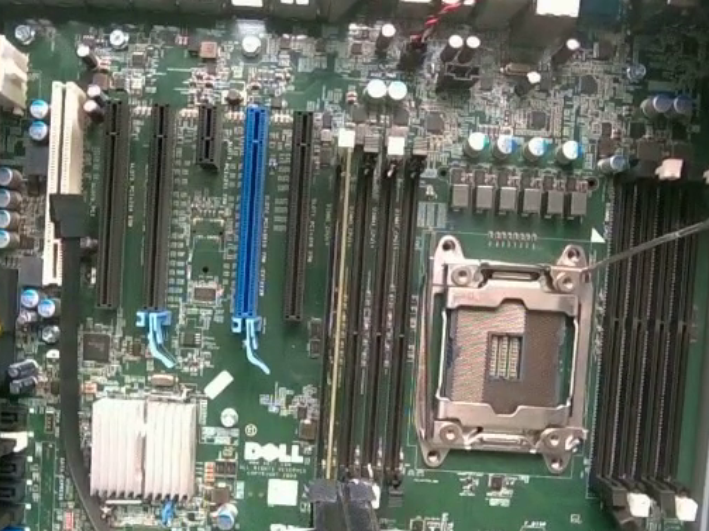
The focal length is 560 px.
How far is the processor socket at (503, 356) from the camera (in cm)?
24.9
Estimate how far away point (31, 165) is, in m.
0.242
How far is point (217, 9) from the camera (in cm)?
24.0
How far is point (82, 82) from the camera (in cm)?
24.6
